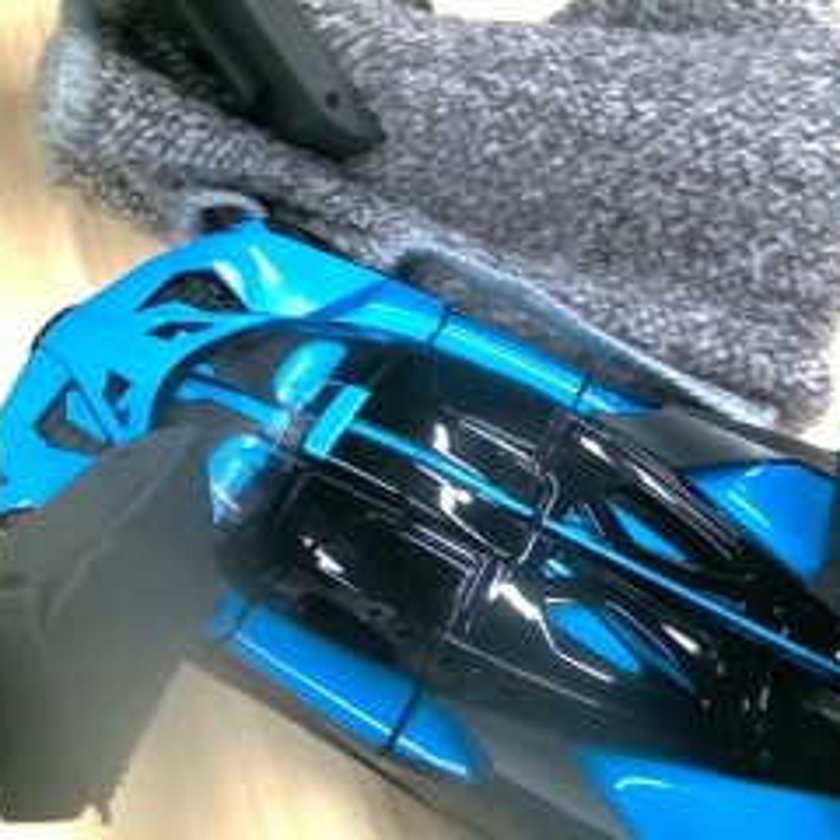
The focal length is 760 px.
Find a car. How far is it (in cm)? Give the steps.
Pixel: (519, 540)
Endpoints: (389, 774), (559, 363)
Span in the image = √((559 - 389)² + (774 - 363)²) = 445 px
True span ≈ 5.3 cm
Depth = focal length · true span / span in the image = 760 · 5.3 / 445 = 9.1 cm
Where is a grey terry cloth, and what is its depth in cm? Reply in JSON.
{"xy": [617, 183], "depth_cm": 12.0}
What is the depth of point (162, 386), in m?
0.099
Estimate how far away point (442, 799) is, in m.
0.078
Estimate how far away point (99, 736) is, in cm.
6.4
